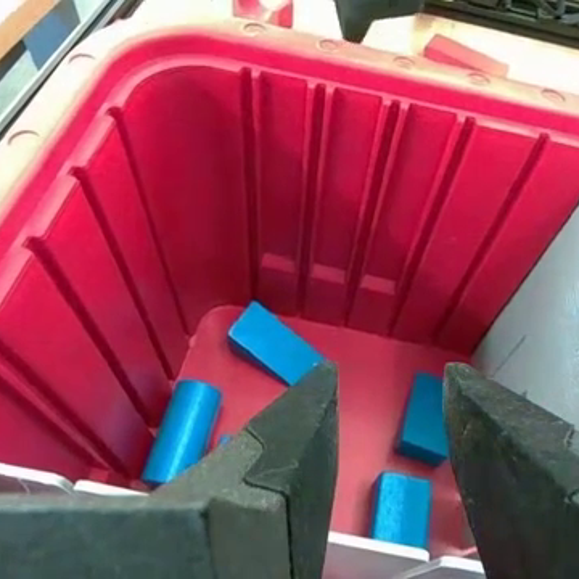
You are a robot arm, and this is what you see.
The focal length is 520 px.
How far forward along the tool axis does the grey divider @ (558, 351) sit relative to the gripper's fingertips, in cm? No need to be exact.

12 centimetres

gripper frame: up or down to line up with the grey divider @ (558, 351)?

Down

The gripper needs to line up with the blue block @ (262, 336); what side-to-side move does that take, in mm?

Left 65 millimetres

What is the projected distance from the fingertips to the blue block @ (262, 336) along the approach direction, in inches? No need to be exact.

9 inches

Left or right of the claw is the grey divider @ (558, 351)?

Right

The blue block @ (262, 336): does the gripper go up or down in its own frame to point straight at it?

Down

